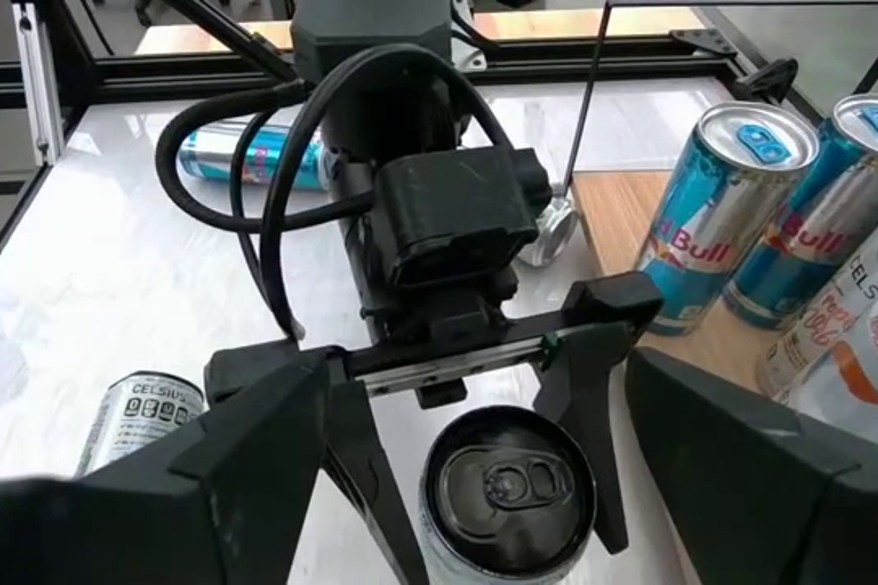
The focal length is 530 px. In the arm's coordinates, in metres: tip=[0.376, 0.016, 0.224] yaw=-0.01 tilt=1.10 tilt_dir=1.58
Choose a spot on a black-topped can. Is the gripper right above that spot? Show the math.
Black-topped can: at (508, 502)
Spot straight below the gripper: (467, 502)
Error right in the image ≈ 0.012 m
Error up in the image ≈ 0.000 m
Image right, in the arm's axes = (cos(yaw), sin(yaw)) = (cos(-0.01), sin(-0.01)) = (1.000, -0.010)
Image up, in the arm's axes = (-sin(yaw), cos(yaw)) = (0.010, 1.000)
Move = error right · image right + error up · image up = 0.012 · (1.000, -0.010) + 0.000 · (0.010, 1.000) = (0.012, 0.000) m
Goal = tip + move = (0.376, 0.016) + (0.012, 0.000) = (0.388, 0.016) m
Distance to move = √(0.012² + 0.000²) = 0.012 m
Lined up (within 0.02 m)? 0.012 < 0.02, so yes
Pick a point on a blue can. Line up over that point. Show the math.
Blue can: at (208, 147)
Spot straight below the gripper: (467, 502)
Error right in the image ≈ -0.208 m
Error up in the image ≈ 0.341 m
Image right, in the arm's axes = (cos(yaw), sin(yaw)) = (cos(-0.01), sin(-0.01)) = (1.000, -0.010)
Image up, in the arm's axes = (-sin(yaw), cos(yaw)) = (0.010, 1.000)
Move = error right · image right + error up · image up = -0.208 · (1.000, -0.010) + 0.341 · (0.010, 1.000) = (-0.205, 0.343) m
Goal = tip + move = (0.376, 0.016) + (-0.205, 0.343) = (0.171, 0.359) m
Distance to move = √((-0.205)² + 0.343²) = 0.400 m
Already lined up (within 0.02 m)? 0.400 ≥ 0.02, so no
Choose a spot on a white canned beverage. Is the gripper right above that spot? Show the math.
White canned beverage: at (150, 403)
Spot straight below the gripper: (467, 502)
Error right in the image ≈ -0.170 m
Error up in the image ≈ 0.089 m
Image right, in the arm's axes = (cos(yaw), sin(yaw)) = (cos(-0.01), sin(-0.01)) = (1.000, -0.010)
Image up, in the arm's axes = (-sin(yaw), cos(yaw)) = (0.010, 1.000)
Move = error right · image right + error up · image up = -0.170 · (1.000, -0.010) + 0.089 · (0.010, 1.000) = (-0.169, 0.091) m
Goal = tip + move = (0.376, 0.016) + (-0.169, 0.091) = (0.207, 0.107) m
Distance to move = √((-0.169)² + 0.091²) = 0.192 m
Lined up (within 0.02 m)? 0.192 ≥ 0.02, so no
